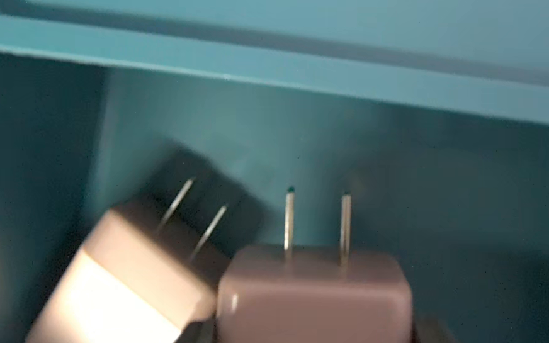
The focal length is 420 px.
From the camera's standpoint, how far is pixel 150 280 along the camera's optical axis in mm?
124

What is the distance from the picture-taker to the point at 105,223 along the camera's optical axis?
4.95 inches

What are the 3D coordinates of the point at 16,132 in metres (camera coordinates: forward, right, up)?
(0.106, -0.063, 0.010)

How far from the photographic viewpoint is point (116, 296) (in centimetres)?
12.4

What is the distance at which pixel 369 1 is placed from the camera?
0.267 ft

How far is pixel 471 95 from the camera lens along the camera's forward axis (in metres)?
0.074

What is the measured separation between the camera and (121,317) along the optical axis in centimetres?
12.4

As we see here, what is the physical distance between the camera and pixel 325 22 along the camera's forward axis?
0.266ft

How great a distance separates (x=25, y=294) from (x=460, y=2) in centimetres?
13.1

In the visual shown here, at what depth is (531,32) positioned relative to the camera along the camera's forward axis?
0.080 metres

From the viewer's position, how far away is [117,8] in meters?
0.082

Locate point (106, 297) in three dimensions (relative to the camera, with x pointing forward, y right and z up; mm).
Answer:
(124, -46, -31)

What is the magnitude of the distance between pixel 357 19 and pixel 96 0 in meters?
0.052

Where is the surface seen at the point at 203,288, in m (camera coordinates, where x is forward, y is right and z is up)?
(0.125, -0.020, -0.029)
